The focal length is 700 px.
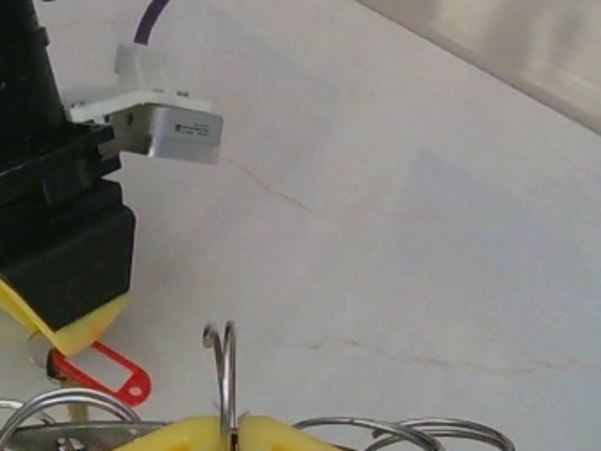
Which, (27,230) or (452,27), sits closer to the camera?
(27,230)

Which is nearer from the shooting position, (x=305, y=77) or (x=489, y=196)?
(x=489, y=196)

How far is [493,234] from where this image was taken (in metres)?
0.452

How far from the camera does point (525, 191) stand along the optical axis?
49.8 cm

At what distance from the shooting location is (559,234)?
0.466m

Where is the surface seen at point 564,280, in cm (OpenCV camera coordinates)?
(15.4, 3.2, 43.1)

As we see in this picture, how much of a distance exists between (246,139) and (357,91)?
0.126 metres

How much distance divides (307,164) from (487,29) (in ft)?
0.940

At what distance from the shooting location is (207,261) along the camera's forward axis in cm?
38.2

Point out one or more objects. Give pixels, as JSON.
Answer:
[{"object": "keyring", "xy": [220, 373]}]

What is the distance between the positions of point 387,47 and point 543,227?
9.84 inches

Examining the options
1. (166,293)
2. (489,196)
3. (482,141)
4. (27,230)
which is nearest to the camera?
(27,230)

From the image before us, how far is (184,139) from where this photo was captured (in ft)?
1.036

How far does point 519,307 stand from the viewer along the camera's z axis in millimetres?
405

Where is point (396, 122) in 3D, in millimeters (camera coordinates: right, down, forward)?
(72, -79, 540)

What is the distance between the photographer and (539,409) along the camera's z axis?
351mm

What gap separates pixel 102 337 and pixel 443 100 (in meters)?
0.364

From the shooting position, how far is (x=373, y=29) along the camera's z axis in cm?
67.1
